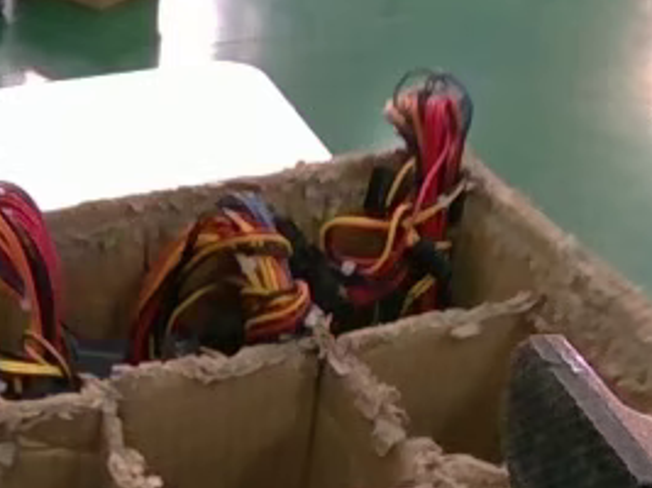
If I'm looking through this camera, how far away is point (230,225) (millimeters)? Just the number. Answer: 436
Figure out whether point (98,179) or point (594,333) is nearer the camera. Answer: point (594,333)
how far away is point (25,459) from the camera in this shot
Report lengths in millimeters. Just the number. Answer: 379
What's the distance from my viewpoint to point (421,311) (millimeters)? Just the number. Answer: 499
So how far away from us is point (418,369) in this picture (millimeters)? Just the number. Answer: 446
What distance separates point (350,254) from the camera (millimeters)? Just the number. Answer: 489
